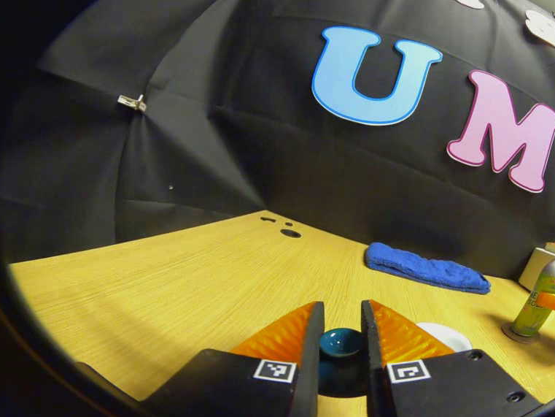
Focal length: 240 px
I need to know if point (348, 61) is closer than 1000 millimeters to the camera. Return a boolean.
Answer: true
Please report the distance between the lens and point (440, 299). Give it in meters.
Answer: 0.373
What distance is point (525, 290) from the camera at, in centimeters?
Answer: 42.0
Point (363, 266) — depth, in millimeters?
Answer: 521
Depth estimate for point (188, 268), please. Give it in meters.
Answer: 0.324
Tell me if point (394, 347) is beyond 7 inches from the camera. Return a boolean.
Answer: false
